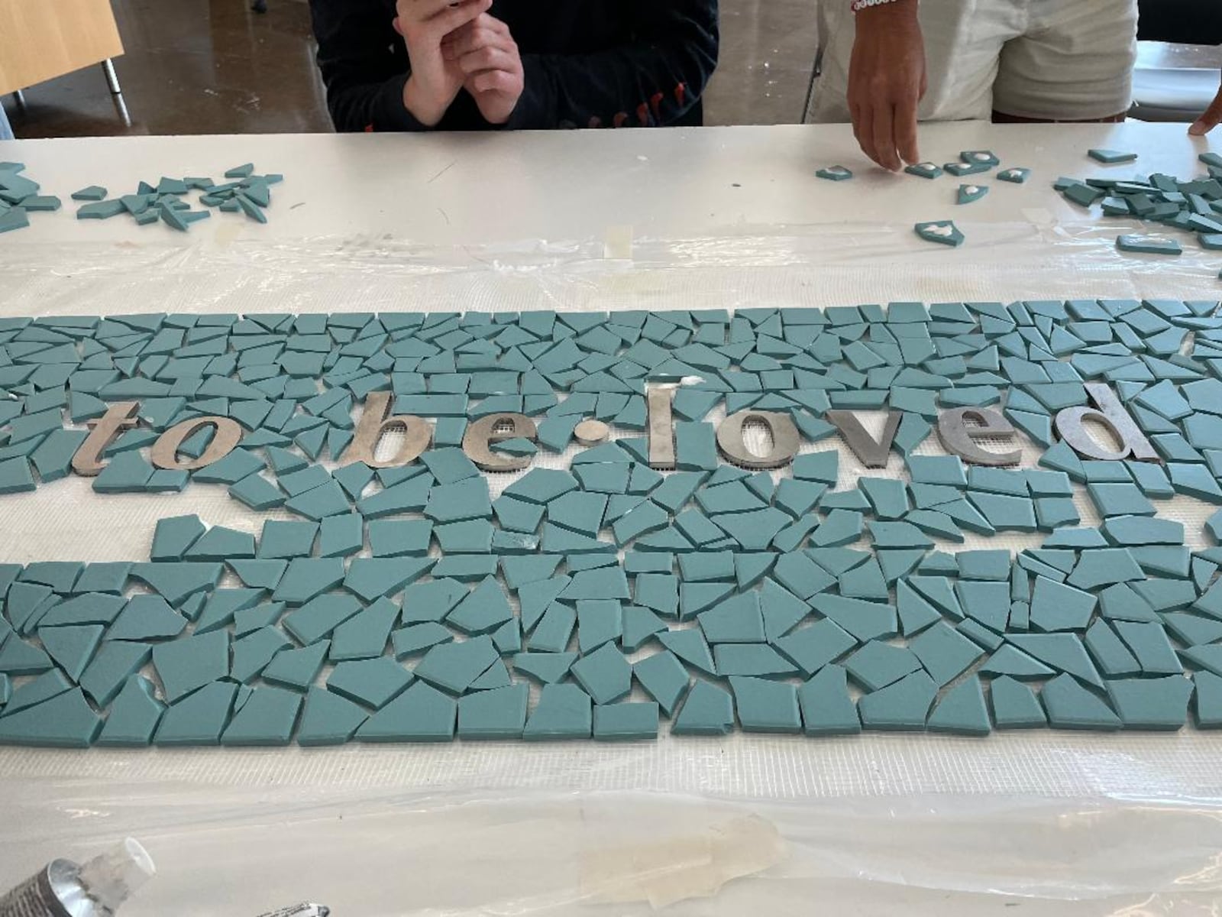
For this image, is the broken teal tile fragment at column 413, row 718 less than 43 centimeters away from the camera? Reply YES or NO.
NO
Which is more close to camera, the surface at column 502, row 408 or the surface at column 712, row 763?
the surface at column 712, row 763
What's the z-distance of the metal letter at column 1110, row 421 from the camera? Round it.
108 centimeters
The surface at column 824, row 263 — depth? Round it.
128 centimeters
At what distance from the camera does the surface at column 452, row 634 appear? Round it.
94 centimeters
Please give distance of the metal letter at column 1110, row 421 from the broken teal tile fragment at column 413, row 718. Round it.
59 centimeters
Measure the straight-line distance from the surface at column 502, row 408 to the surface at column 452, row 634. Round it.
24 centimeters
